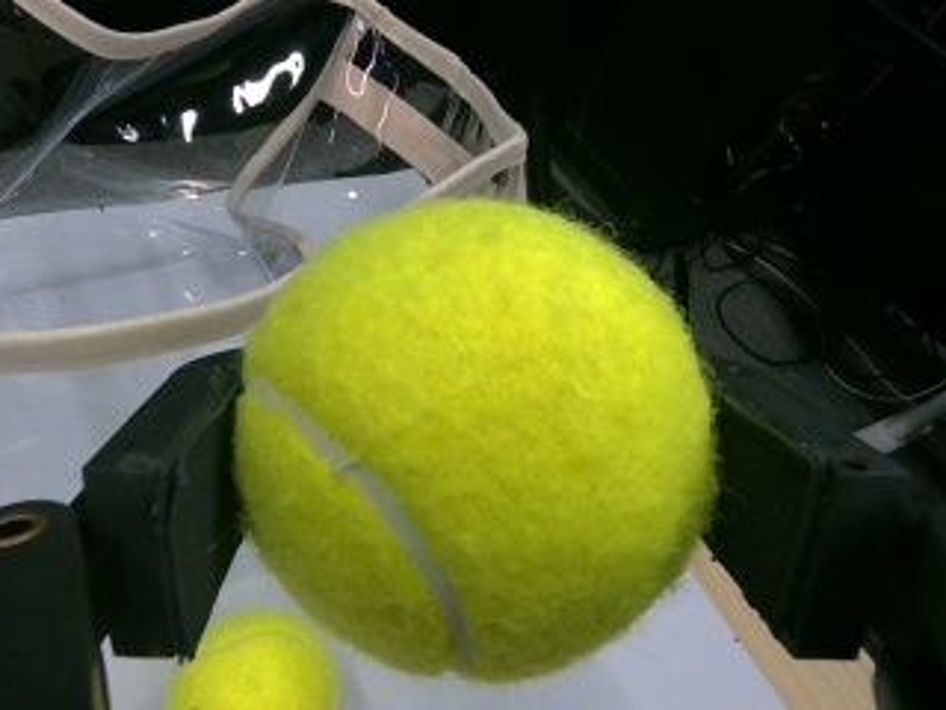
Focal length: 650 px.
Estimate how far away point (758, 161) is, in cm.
165.2
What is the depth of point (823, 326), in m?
1.547
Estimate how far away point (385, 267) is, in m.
0.075
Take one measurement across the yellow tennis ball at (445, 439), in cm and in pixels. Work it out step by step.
Real span ≈ 5.8 cm
Endpoints: (237, 439), (713, 439)
Span in the image = 713 − 237 = 476 px
